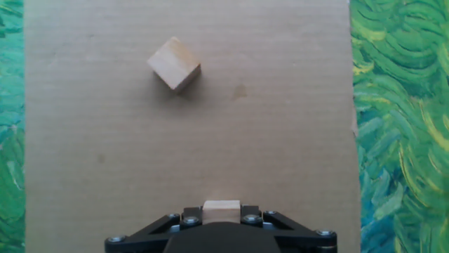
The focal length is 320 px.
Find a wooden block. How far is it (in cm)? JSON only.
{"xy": [175, 64], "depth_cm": 24.7}
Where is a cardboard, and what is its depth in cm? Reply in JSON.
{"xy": [141, 151], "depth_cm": 27.4}
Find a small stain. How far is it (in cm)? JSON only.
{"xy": [240, 88], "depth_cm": 28.0}
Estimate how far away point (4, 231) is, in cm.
26.8
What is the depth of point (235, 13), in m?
0.28
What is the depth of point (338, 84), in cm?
28.8
